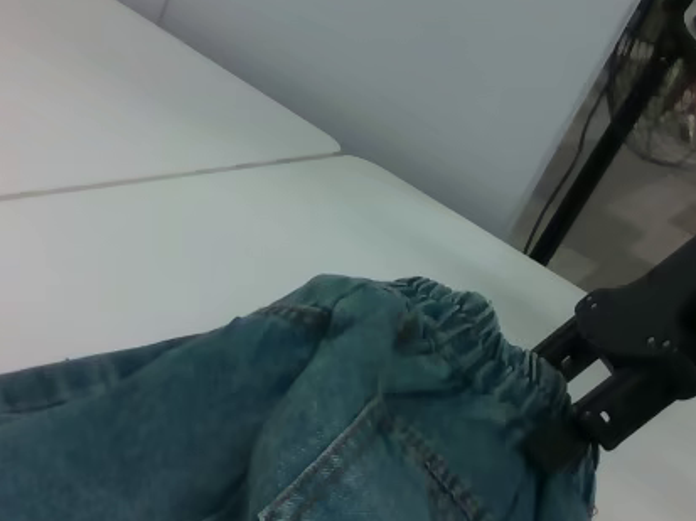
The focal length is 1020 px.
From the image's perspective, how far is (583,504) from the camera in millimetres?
430

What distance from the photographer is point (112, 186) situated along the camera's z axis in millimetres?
582

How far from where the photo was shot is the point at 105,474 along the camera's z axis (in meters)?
0.338

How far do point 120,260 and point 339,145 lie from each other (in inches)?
14.72

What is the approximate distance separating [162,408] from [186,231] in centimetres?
20.7

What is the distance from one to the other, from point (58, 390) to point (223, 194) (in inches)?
11.24

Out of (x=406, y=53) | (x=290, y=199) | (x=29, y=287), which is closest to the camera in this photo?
(x=29, y=287)

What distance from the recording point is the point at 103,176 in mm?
588

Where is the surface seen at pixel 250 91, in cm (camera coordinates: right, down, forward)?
(-8.4, -14.6, 88.1)

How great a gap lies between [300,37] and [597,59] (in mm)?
255

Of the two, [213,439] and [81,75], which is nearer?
[213,439]

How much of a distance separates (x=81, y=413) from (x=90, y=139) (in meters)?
0.304

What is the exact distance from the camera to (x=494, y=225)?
2.821ft

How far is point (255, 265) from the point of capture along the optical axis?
57.2 cm

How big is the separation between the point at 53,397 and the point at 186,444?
0.051m

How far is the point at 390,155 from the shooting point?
2.887ft

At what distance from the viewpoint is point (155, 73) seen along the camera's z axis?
2.650 ft

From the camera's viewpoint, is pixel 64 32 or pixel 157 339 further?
pixel 64 32

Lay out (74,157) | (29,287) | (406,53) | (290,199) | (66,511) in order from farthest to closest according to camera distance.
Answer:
(406,53), (290,199), (74,157), (29,287), (66,511)

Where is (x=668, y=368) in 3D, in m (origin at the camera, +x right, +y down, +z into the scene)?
(0.134, 0.045, 0.436)

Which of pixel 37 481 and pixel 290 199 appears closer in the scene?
pixel 37 481

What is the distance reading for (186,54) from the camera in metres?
0.890

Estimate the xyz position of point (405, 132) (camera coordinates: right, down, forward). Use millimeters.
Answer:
(49, -109, 870)
